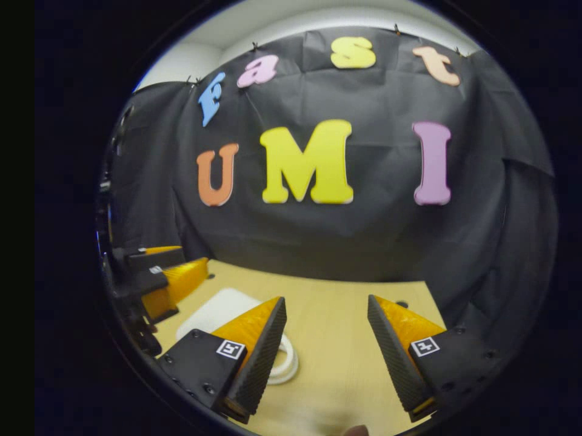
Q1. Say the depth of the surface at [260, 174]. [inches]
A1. roughly 32.5 in

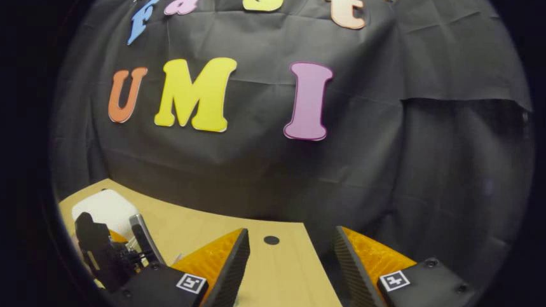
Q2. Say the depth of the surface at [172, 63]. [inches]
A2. roughly 29.1 in

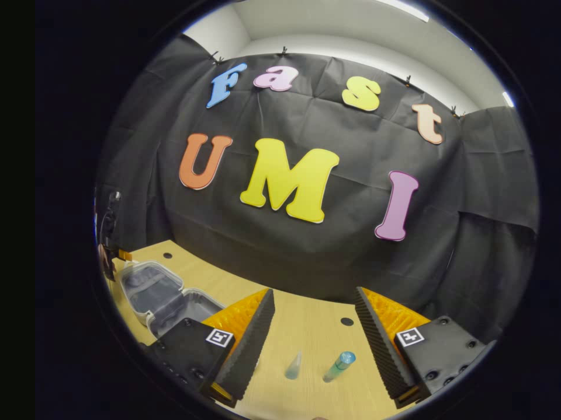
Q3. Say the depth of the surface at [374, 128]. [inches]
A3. roughly 28.0 in

